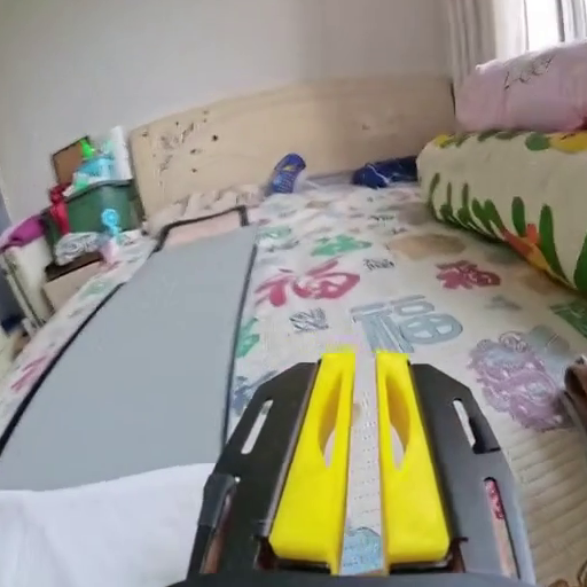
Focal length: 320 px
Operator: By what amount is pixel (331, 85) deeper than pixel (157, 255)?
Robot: It's 0.99 m farther away.
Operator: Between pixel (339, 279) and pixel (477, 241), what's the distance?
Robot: My estimate is 0.72 m.
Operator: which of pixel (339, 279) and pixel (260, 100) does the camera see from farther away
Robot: Pixel (260, 100), I'd say.
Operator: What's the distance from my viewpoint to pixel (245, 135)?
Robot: Estimated at 3.60 m.
